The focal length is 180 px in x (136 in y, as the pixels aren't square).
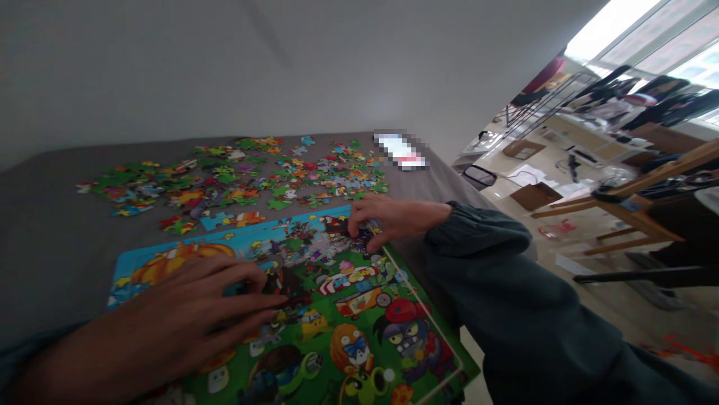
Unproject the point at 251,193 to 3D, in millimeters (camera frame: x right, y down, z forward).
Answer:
(-177, -20, 283)

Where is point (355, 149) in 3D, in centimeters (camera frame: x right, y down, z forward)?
(-2.1, -16.8, 42.0)

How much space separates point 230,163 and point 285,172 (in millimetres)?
92

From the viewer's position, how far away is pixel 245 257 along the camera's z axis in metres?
0.222

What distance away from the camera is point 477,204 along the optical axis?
0.381 m

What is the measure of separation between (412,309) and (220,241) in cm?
26.4

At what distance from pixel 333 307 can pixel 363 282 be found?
1.90 inches

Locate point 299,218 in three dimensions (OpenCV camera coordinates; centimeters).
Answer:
(-9.9, 3.1, 27.3)

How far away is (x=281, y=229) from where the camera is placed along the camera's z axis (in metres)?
0.256

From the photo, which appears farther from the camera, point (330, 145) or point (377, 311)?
point (330, 145)

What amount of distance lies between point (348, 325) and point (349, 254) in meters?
0.098

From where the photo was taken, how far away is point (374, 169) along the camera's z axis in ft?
1.275

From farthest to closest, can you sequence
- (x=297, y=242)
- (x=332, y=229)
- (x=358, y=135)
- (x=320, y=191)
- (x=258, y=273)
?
(x=358, y=135)
(x=320, y=191)
(x=332, y=229)
(x=297, y=242)
(x=258, y=273)

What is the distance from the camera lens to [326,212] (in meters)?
0.294

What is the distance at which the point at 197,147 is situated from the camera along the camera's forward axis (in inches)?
12.48

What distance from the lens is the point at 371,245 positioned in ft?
0.841

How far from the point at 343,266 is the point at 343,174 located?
22.2 cm

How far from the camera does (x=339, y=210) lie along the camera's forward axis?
0.303 m

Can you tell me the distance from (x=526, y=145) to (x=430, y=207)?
2.819 m

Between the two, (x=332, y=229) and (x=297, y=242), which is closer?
(x=297, y=242)

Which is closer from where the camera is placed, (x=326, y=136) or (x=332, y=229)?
(x=332, y=229)

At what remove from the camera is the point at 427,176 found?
41.0cm

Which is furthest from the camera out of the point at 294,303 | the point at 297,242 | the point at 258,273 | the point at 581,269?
the point at 581,269
